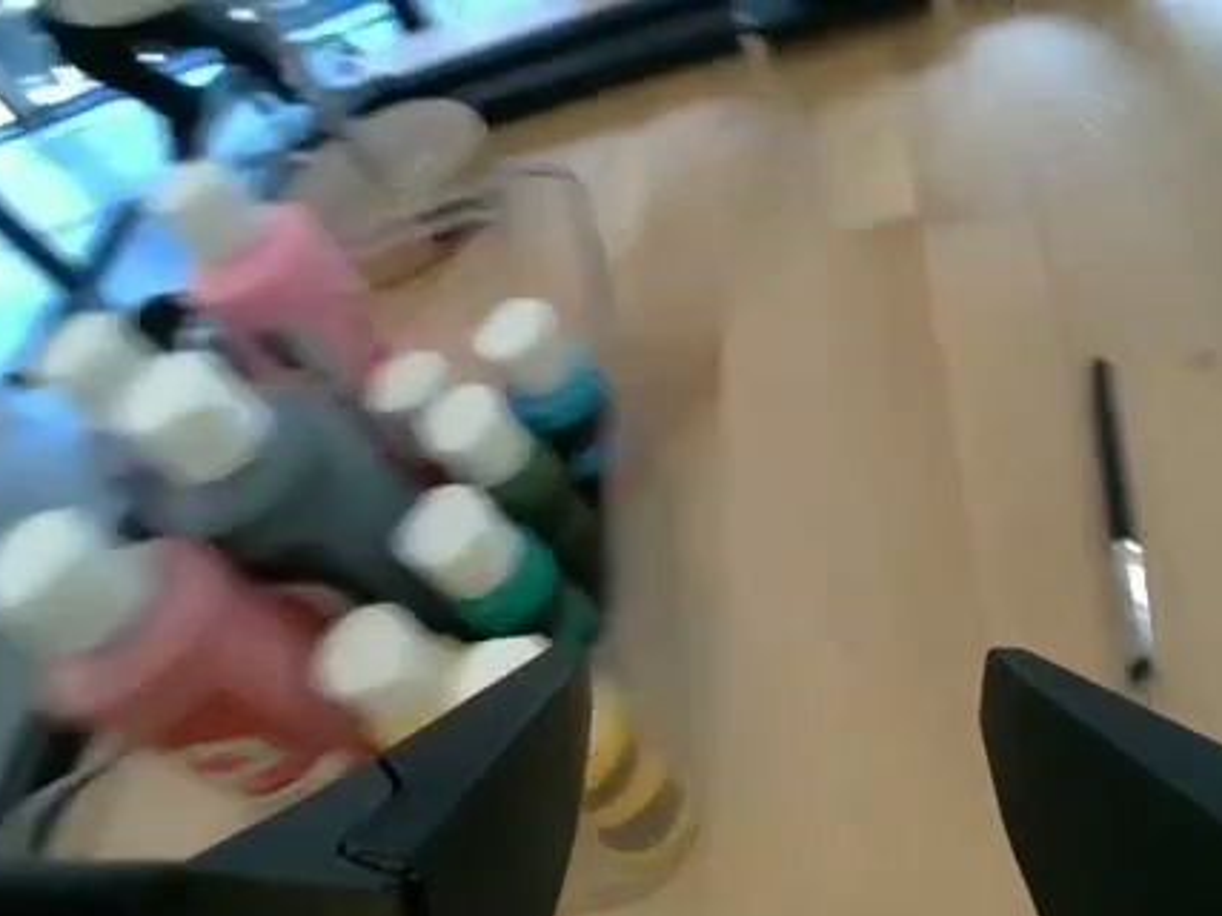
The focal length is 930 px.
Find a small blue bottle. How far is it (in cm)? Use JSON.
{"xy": [559, 396], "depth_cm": 31.3}
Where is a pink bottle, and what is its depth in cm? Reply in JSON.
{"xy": [170, 648], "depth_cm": 21.8}
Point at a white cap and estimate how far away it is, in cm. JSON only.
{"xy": [55, 588], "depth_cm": 20.2}
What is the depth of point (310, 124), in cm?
64.1
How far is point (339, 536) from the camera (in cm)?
25.5
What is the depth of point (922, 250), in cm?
41.1
